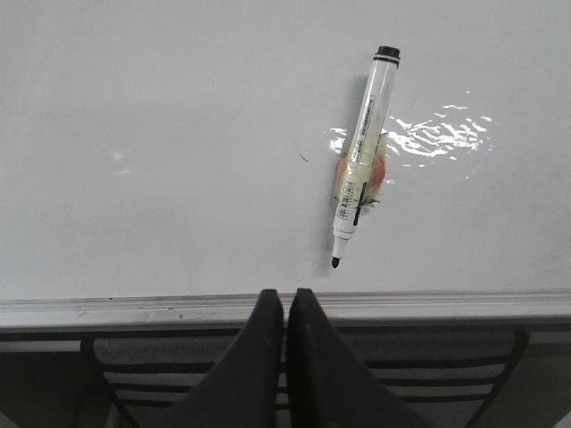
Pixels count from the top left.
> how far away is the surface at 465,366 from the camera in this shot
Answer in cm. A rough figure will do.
~42 centimetres
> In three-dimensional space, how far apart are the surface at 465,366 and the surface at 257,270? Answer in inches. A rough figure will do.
~10 inches
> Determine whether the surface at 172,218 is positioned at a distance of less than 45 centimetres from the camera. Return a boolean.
true
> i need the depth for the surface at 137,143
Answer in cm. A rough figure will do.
~29 centimetres
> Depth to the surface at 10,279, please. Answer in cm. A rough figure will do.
~30 centimetres
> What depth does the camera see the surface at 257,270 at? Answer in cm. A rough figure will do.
~29 centimetres
